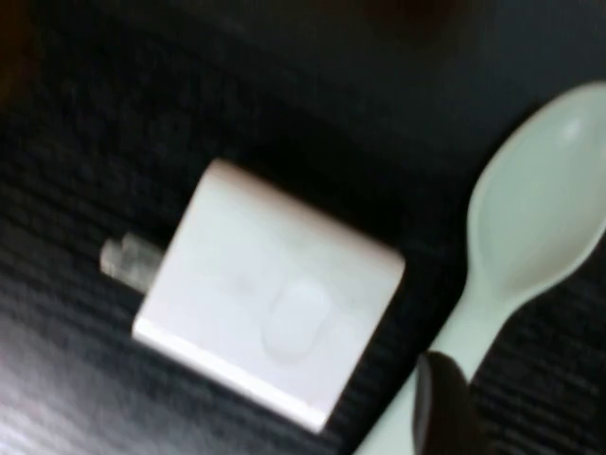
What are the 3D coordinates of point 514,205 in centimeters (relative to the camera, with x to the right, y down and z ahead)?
(6.0, -1.0, 16.2)

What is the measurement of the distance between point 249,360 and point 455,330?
0.200 ft

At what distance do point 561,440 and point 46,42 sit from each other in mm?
191

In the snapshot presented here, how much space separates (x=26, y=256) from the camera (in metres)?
0.174

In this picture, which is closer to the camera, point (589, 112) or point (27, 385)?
point (589, 112)

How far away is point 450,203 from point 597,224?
0.131 feet

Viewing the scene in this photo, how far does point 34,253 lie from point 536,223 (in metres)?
0.147

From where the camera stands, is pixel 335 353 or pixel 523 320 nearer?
pixel 335 353

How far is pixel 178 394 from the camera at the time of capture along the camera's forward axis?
6.96 inches

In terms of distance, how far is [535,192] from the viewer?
16.1 cm

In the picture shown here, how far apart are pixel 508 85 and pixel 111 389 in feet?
0.485

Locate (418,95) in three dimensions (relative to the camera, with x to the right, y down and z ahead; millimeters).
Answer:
(34, -41, 164)

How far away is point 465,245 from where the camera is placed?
16.8cm

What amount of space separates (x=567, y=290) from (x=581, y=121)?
48 mm

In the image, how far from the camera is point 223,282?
142 millimetres

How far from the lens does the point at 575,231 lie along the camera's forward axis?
0.162 m

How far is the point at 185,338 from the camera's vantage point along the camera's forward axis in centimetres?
14.3

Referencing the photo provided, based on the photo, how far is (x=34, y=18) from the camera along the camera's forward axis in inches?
6.54

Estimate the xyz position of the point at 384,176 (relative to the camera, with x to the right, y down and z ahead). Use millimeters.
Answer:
(24, -18, 167)

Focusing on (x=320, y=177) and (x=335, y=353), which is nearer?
(x=335, y=353)

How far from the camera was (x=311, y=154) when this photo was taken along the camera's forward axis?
0.167 metres
